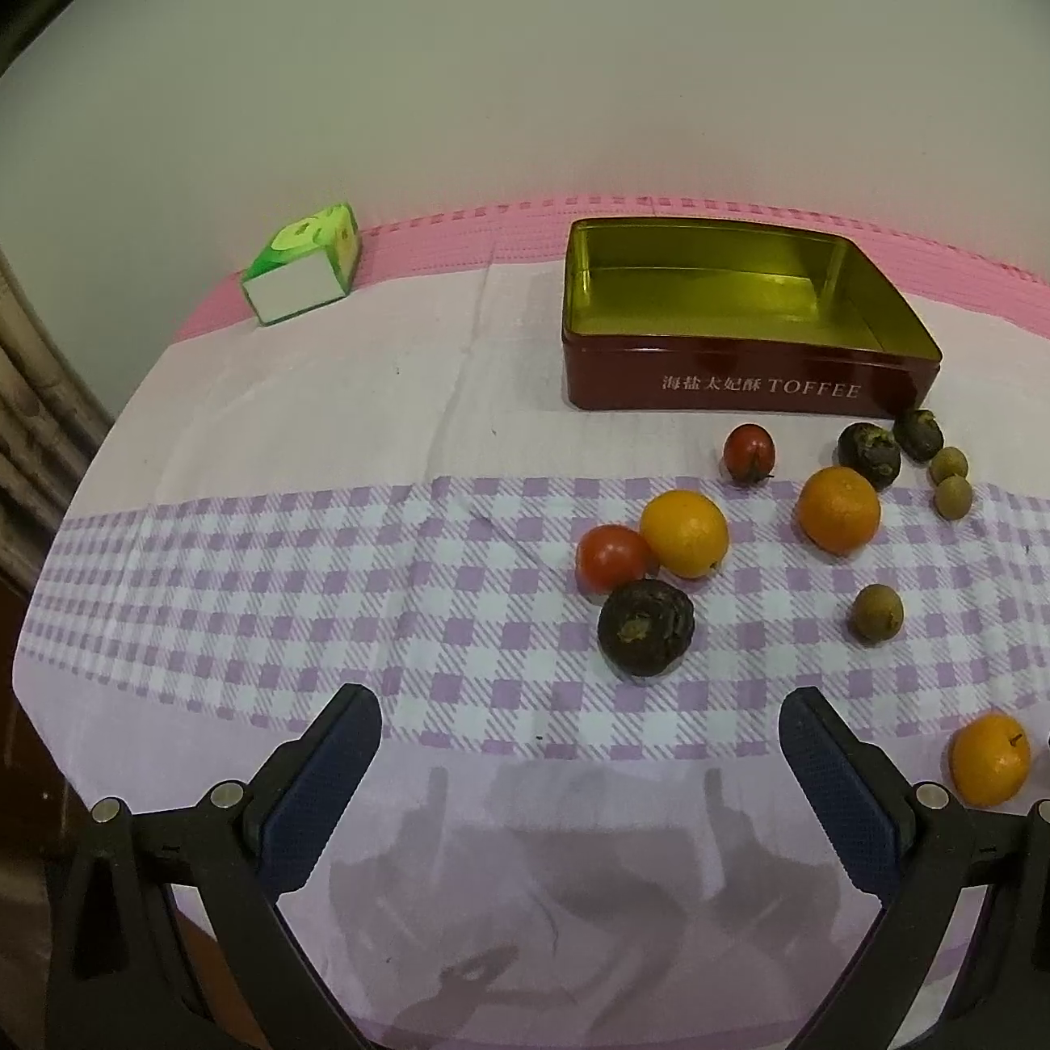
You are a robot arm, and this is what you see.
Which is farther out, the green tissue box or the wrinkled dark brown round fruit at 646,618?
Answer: The green tissue box.
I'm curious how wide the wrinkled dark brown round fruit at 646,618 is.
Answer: 4.0 cm.
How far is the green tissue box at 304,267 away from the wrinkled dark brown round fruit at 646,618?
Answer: 44.0 cm.
